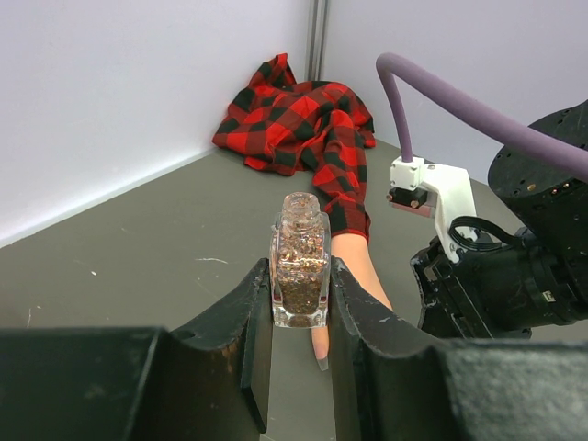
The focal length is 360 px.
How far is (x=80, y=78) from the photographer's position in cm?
44.8

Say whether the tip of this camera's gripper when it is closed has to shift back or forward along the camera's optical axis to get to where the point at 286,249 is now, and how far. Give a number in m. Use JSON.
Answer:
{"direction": "back", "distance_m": 0.032}

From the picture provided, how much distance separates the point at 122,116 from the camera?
51.3 centimetres

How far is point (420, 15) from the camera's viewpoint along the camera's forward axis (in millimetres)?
592

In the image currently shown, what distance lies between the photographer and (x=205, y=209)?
0.52 meters

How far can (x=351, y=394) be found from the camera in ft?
0.21

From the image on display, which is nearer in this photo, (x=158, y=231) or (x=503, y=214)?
(x=158, y=231)

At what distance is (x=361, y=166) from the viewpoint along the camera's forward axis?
0.60 m

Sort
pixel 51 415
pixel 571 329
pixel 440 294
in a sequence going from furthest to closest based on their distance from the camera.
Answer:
pixel 571 329, pixel 440 294, pixel 51 415

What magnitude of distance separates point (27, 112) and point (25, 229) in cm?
15.2

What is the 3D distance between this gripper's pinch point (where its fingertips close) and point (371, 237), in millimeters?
362

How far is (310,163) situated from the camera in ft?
1.97

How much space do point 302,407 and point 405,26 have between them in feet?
2.00

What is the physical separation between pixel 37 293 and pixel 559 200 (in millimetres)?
475

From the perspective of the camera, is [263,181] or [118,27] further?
[263,181]

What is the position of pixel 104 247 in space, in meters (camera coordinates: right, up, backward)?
(-0.245, -0.033, -0.450)

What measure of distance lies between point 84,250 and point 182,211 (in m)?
0.13

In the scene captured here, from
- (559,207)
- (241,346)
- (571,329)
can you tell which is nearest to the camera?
(241,346)

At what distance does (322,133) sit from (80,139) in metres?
0.37

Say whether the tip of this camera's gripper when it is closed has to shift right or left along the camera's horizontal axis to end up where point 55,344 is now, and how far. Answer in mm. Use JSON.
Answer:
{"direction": "left", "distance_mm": 24}

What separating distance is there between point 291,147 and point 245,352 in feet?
1.78

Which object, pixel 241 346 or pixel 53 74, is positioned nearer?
pixel 241 346

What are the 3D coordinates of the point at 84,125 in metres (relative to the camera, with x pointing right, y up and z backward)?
(-0.287, 0.129, -0.478)

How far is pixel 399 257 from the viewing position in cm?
47.1

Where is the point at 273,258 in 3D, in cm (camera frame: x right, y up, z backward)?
(-0.8, -1.2, -11.9)

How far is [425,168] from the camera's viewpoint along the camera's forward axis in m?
0.26

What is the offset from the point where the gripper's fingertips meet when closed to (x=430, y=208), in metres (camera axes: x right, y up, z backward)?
(0.092, 0.028, -0.105)
